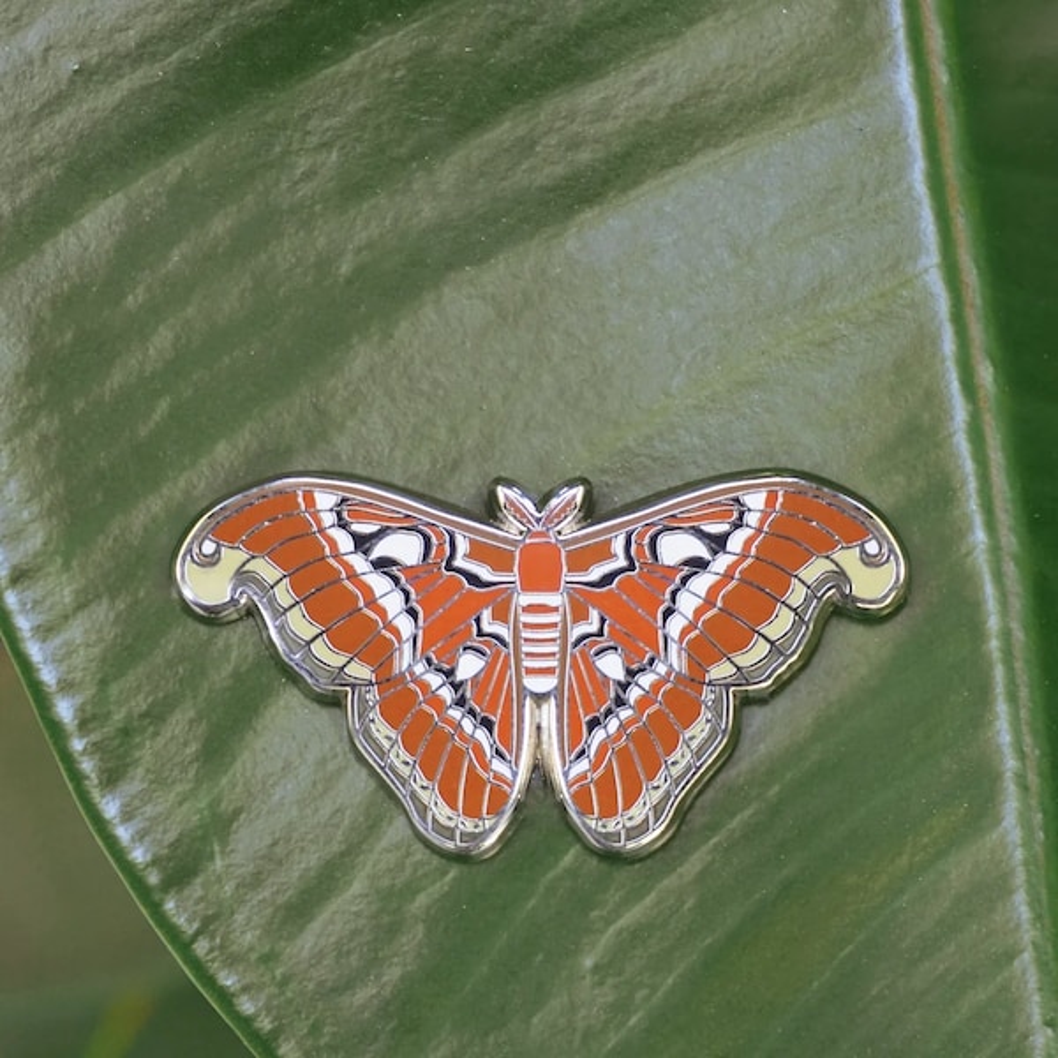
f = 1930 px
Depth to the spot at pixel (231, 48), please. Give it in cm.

12.8

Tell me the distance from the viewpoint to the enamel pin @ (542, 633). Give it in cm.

13.2

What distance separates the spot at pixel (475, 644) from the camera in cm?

13.3

